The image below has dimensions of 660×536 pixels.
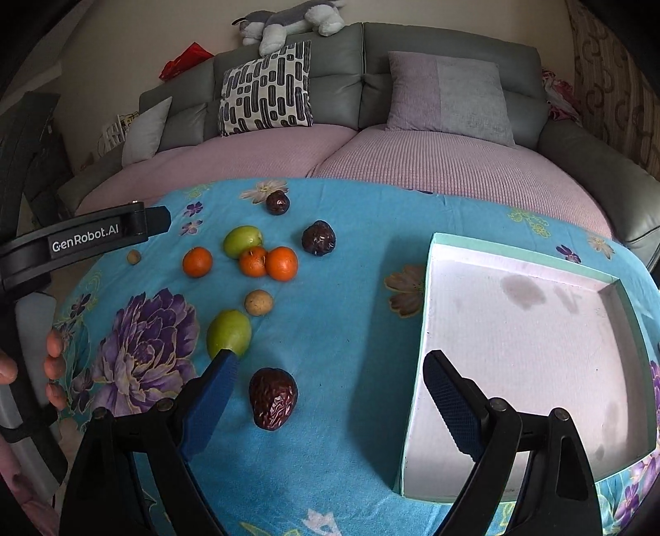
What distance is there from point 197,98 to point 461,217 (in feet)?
4.713

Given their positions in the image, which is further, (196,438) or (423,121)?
(423,121)

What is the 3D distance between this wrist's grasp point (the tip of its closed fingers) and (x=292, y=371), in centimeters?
7.6

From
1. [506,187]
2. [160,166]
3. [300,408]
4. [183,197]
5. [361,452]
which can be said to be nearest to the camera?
[361,452]

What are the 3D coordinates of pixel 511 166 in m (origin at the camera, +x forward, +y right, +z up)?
(0.415, 0.412, 0.263)

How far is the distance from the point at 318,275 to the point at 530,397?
23.5cm

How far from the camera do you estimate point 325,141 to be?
68.8 cm

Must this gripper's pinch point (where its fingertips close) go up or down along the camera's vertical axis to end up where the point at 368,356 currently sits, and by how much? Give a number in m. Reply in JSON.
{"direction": "down", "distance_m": 0.022}

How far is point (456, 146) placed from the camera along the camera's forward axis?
49.8cm

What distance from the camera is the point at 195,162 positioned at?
25.27 inches

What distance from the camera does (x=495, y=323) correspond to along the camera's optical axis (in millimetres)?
192

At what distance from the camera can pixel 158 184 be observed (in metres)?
0.635

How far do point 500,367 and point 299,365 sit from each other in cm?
16.7

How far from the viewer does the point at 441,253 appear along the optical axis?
0.817ft

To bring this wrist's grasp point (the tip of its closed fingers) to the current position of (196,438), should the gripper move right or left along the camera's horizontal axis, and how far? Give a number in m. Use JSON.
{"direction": "left", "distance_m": 0.045}

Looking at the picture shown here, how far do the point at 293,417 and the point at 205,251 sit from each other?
21.8cm

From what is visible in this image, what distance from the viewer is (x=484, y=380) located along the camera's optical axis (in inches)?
6.30

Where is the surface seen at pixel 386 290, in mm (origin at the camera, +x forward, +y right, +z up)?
(240, 56, -6)

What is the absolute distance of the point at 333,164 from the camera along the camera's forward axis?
1.642 ft

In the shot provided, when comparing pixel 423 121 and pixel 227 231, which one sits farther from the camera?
pixel 423 121

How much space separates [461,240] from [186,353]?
0.968ft

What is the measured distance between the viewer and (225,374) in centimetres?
9.7

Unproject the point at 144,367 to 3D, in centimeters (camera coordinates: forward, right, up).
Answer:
(19.4, -18.4, -8.5)

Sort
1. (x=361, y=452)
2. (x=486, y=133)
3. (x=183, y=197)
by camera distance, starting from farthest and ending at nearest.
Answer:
(x=486, y=133), (x=183, y=197), (x=361, y=452)

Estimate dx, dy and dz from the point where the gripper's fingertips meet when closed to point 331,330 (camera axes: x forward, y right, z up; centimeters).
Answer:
(8.5, 0.1, -0.4)

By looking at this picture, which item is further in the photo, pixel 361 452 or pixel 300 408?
pixel 300 408

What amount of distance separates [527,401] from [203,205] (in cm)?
52.4
